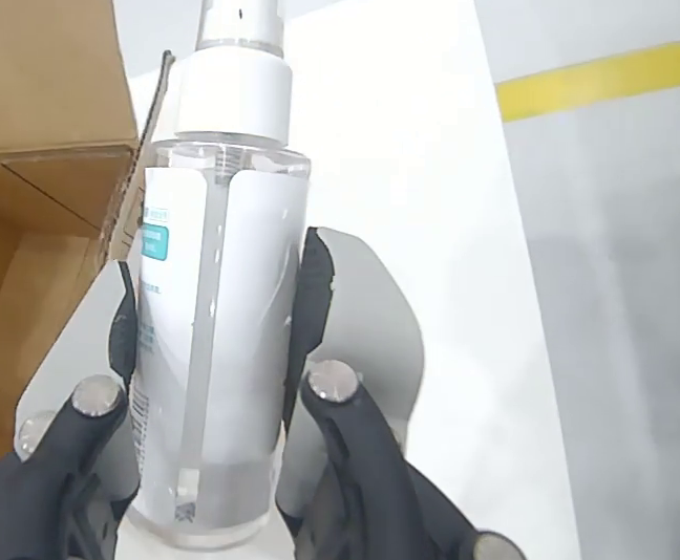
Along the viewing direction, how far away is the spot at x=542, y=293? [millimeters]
981 millimeters or so.
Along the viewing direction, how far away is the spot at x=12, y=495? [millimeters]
63 millimeters or so.
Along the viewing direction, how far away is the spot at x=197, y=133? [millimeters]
103 millimeters or so.
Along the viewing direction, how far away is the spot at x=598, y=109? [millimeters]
1075 millimeters or so.
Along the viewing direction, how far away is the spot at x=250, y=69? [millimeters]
105 millimeters or so.
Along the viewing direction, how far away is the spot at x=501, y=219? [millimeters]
405 millimeters or so.
